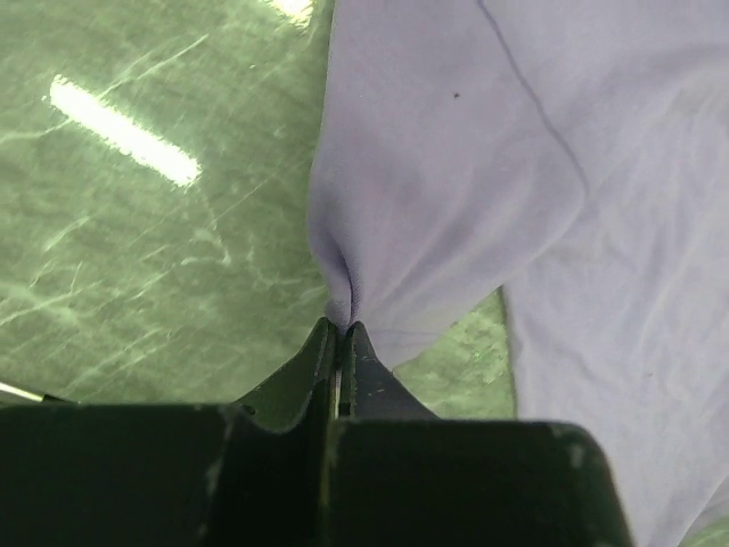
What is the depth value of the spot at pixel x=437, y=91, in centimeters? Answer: 21.6
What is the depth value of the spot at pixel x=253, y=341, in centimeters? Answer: 25.3
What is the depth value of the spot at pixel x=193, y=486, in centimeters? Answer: 3.0
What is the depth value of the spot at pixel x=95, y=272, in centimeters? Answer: 21.8
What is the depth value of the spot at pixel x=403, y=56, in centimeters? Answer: 20.7
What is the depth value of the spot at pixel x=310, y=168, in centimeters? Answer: 21.9
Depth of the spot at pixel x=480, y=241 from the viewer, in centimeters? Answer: 24.9
